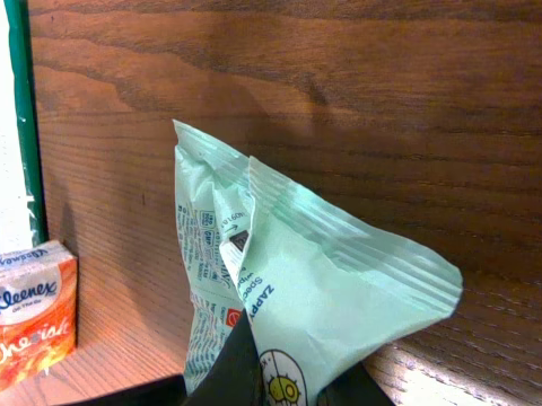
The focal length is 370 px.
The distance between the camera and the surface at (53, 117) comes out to 20 centimetres.
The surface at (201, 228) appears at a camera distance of 11 centimetres.
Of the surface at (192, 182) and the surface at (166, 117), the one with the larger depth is the surface at (166, 117).
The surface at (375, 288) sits 7 centimetres from the camera.
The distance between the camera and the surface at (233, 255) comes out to 8 centimetres.
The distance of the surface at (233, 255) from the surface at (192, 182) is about 3 centimetres.
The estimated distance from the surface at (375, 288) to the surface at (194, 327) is 8 centimetres.
